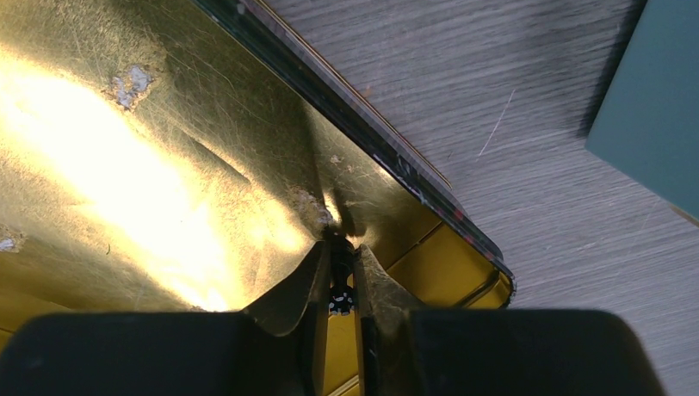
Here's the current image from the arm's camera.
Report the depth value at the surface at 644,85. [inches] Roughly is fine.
5
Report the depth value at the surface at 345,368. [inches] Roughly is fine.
6
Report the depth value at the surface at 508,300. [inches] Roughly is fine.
5
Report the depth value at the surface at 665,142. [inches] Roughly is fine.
5
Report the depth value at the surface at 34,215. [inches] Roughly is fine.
5
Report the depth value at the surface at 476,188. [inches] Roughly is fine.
6
